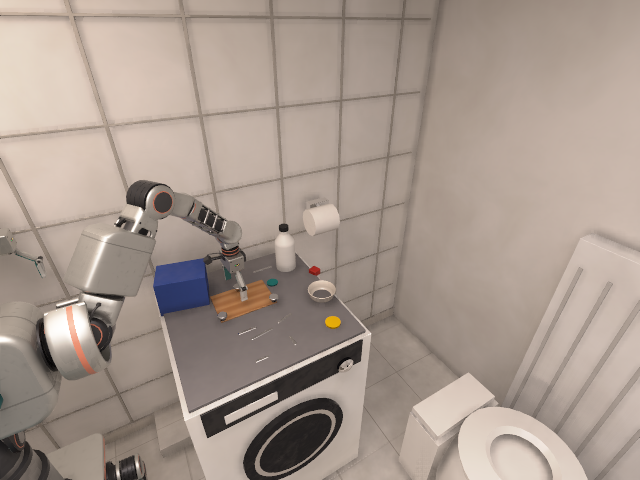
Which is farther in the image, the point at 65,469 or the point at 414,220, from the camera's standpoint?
the point at 414,220

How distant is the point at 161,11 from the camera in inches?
41.18

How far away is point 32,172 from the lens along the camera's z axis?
1071 millimetres

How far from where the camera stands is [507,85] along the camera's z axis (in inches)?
52.90

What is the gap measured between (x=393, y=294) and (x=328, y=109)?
4.568 ft

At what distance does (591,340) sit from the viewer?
1.242m

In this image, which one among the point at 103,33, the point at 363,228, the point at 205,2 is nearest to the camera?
the point at 103,33

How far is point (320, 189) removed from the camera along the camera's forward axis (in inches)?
65.17

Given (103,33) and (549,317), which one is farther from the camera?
(549,317)

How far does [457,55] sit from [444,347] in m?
1.581

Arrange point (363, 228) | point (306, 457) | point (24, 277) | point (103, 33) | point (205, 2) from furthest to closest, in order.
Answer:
1. point (363, 228)
2. point (306, 457)
3. point (24, 277)
4. point (205, 2)
5. point (103, 33)

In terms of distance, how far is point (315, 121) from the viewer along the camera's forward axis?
147.5 centimetres

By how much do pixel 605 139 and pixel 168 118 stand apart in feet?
4.784

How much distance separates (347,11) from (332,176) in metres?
0.666

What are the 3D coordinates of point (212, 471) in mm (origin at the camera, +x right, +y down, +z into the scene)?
(-351, 756, 1118)

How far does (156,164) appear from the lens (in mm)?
1238

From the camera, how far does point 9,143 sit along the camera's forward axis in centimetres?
101.2

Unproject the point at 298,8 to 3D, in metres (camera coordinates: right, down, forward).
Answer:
(-0.077, -0.834, 1.234)

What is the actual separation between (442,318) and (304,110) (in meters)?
1.413

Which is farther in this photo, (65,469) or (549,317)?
(549,317)

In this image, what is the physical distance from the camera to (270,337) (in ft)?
3.876

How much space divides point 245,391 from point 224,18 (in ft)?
3.919

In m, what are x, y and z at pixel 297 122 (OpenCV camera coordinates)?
(-0.094, -0.492, 1.436)
